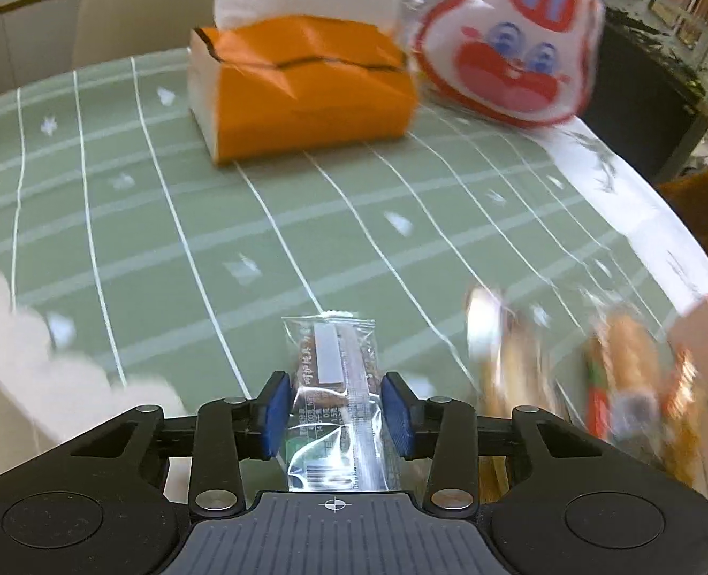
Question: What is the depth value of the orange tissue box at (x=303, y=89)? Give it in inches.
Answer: about 8.6in

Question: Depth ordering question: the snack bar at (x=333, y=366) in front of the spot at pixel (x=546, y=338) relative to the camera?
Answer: yep

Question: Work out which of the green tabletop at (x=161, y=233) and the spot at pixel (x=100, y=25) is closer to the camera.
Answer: the green tabletop at (x=161, y=233)

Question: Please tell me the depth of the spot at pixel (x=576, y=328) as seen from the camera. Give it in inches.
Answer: about 9.4in

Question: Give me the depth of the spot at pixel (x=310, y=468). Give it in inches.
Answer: about 5.0in

